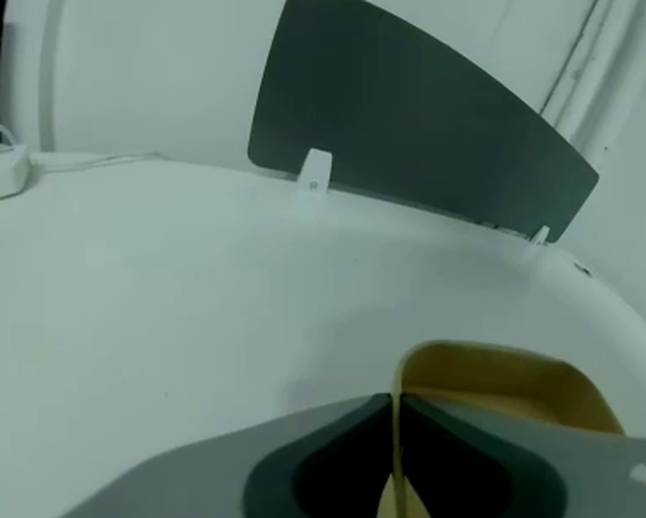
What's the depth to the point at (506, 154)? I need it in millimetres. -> ~368 millimetres
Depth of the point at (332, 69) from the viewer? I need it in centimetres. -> ~27.5 centimetres
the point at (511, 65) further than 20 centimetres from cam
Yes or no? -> yes
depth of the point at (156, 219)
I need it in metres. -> ~0.229 metres
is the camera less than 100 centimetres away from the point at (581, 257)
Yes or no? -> yes
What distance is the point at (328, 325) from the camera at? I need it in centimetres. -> ~18.3 centimetres
